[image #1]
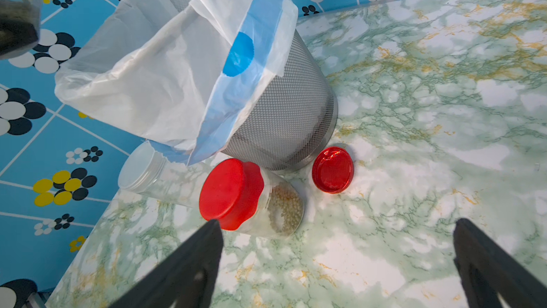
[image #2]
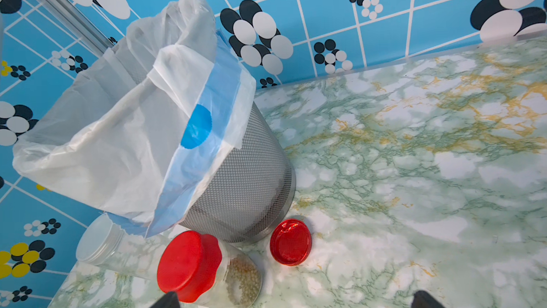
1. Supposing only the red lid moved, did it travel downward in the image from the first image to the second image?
Yes.
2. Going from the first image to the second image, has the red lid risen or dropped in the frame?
Dropped.
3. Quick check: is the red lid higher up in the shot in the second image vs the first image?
No.
